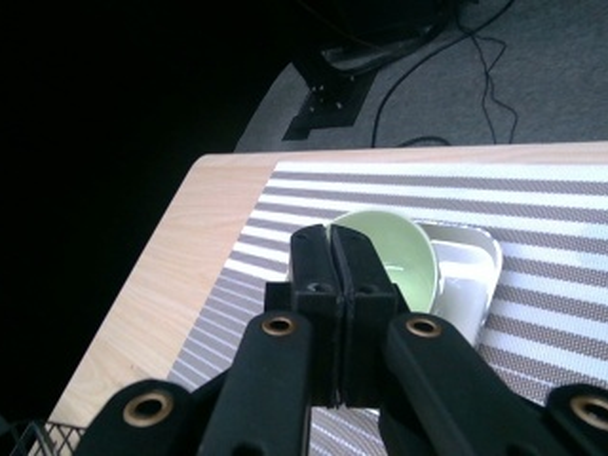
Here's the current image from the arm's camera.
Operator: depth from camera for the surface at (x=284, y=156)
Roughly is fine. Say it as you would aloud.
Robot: fifty-two centimetres
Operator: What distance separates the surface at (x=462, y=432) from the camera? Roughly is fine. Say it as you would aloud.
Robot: five centimetres
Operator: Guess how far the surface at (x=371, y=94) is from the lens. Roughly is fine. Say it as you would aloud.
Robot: one hundred sixty-two centimetres
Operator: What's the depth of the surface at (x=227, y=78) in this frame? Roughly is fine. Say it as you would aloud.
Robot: one hundred forty-three centimetres
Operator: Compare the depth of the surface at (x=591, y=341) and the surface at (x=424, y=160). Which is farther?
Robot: the surface at (x=424, y=160)
